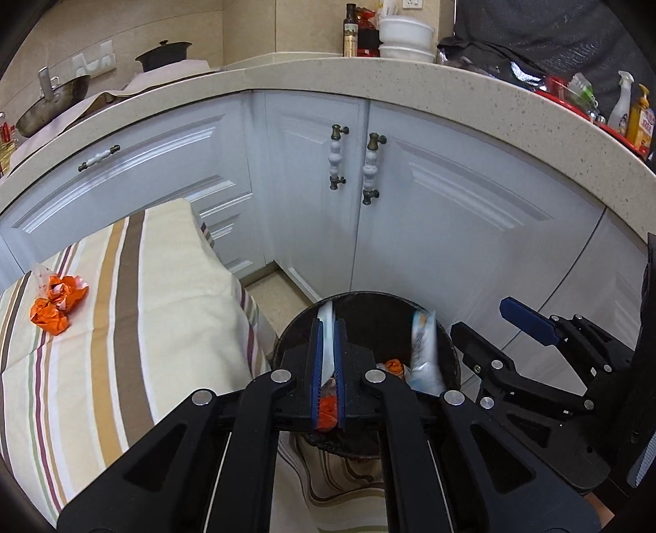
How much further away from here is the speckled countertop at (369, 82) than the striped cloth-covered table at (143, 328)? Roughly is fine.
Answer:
4 inches.
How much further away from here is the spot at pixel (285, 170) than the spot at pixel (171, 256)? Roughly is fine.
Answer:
14 inches.
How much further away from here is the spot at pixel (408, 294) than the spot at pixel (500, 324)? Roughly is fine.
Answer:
6 inches.
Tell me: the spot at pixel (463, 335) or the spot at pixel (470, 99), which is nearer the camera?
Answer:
The spot at pixel (463, 335).
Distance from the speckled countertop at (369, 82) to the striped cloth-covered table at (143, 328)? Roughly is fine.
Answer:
15 inches.
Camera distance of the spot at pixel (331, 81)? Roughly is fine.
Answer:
12 inches.
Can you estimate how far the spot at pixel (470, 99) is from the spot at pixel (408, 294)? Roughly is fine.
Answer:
13 inches.
